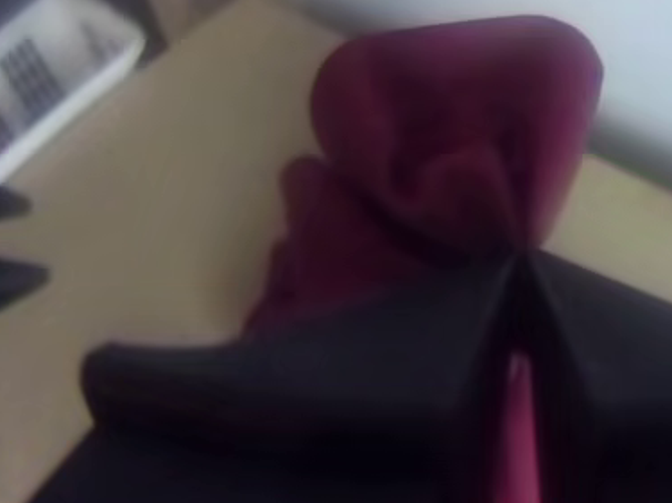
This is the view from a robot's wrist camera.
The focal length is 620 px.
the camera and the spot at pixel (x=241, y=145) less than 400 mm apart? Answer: No.
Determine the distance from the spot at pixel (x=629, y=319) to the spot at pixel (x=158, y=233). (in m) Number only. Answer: 0.568
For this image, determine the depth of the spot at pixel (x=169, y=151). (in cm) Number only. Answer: 65.0
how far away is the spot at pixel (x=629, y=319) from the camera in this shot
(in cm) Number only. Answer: 6.0
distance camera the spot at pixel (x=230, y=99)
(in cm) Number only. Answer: 67.4
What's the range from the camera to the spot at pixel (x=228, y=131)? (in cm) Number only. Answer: 64.7
